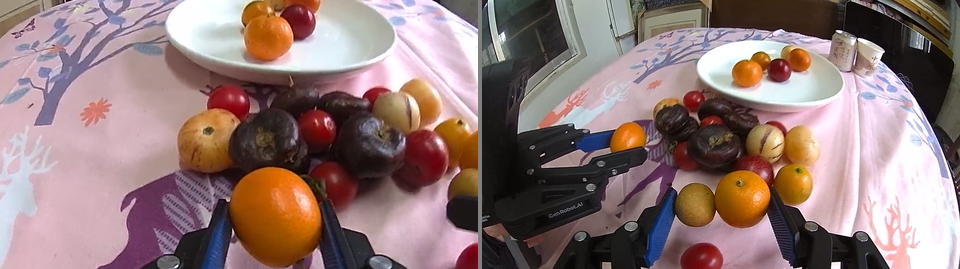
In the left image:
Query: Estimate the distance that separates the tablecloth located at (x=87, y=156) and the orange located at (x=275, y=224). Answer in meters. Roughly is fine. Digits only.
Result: 0.17
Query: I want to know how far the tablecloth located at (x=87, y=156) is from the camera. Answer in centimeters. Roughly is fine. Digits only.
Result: 19
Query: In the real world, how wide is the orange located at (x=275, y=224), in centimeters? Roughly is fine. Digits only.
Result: 3
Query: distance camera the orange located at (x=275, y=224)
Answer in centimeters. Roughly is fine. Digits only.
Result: 10
